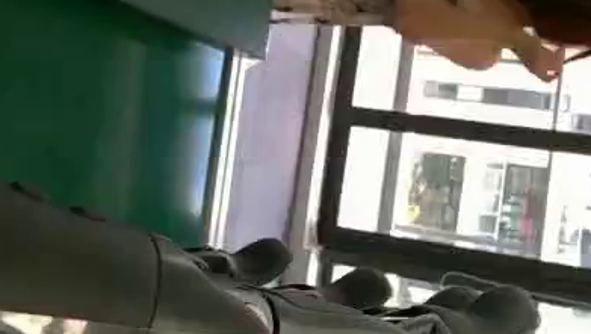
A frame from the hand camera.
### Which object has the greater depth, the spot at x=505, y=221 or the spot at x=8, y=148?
the spot at x=505, y=221

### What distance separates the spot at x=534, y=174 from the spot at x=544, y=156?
8 centimetres

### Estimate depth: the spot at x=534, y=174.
239 centimetres

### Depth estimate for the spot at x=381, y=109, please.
266 centimetres

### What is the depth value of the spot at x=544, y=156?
238 centimetres

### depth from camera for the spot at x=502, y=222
243 centimetres

